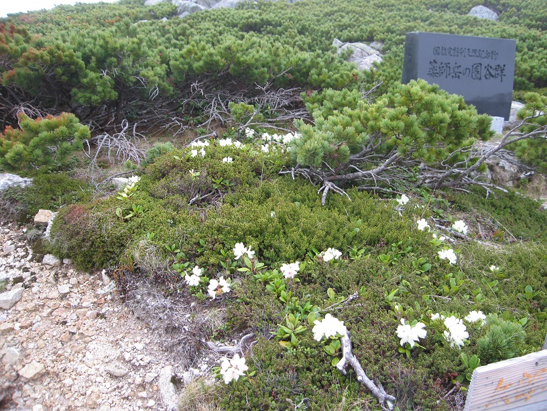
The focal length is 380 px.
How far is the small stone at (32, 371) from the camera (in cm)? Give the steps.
Edge pixels: (19, 371), (45, 371)
Physical span ≈ 17.0 cm
Span in the image = 45 - 19 = 26 px
Depth = focal length * physical span / span in the image = 380 * 17.0 / 26 = 248.5 cm
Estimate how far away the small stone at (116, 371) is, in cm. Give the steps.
Edge pixels: (105, 371), (128, 371)
Physical span ≈ 15.3 cm
Span in the image = 128 - 105 = 23 px
Depth = focal length * physical span / span in the image = 380 * 15.3 / 23 = 252.8 cm
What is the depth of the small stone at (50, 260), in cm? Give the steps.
Edge pixels: (42, 258), (60, 262)
Physical span ≈ 16.5 cm
Span in the image = sqrt((60 - 42)^2 + (262 - 258)^2) = 18 px
Depth = focal length * physical span / span in the image = 380 * 16.5 / 18 = 348.3 cm
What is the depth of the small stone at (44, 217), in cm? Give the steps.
Edge pixels: (34, 217), (52, 217)
Physical span ≈ 17.6 cm
Span in the image = 52 - 34 = 18 px
Depth = focal length * physical span / span in the image = 380 * 17.6 / 18 = 371.6 cm
